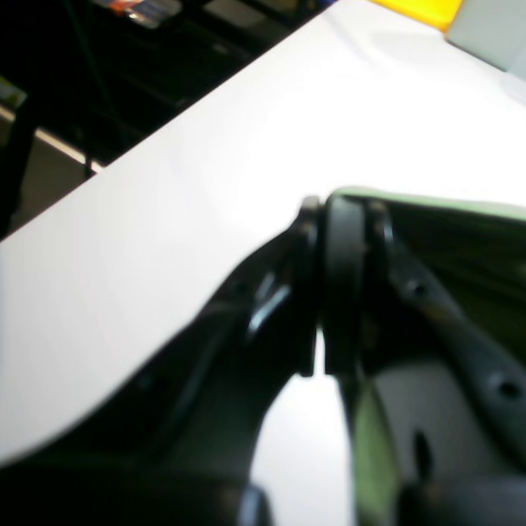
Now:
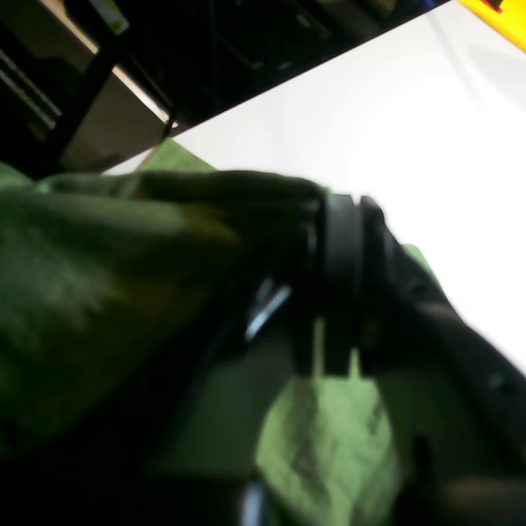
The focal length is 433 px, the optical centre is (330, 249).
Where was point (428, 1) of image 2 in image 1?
[329, 1]
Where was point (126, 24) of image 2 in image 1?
[23, 95]
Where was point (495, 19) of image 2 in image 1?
[394, 2]
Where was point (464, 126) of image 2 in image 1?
[375, 112]
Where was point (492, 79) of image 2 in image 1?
[401, 59]
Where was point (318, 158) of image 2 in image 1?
[223, 179]
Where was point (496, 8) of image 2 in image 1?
out of view
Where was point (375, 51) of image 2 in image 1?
[273, 61]
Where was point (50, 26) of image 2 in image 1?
out of view
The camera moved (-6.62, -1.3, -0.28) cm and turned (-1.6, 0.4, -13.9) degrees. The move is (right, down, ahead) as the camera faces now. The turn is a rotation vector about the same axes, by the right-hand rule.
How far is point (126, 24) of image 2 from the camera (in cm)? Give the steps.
Same point in image 1: (23, 95)
Lens distortion: small
With the camera's turn undone = (23, 95) rotated by (1.6, -0.4, 13.9) degrees = (63, 9)
Shift in x = 63 - 126 = -63 px
Pixels from centre = 63 - 330 = -267 px
Depth = (focal length * move right - pixels from centre * move ahead) / shift = (433 * (-6.62) - (-267) * (-0.28)) / (-63) = (-2866.46 - 74.76) / (-63) = -2941.22 / (-63) = 46.7 cm
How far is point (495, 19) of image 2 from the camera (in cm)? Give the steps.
Same point in image 1: (394, 2)
Lens distortion: small
With the camera's turn undone = (394, 2) rotated by (1.6, -0.4, 13.9) degrees = (452, 9)
Shift in x = 452 - 495 = -43 px
Pixels from centre = 452 - 330 = 122 px
Depth = (focal length * move right - pixels from centre * move ahead) / shift = (433 * (-6.62) - 122 * (-0.28)) / (-43) = (-2866.46 - (-34.16)) / (-43) = -2832.3 / (-43) = 65.9 cm
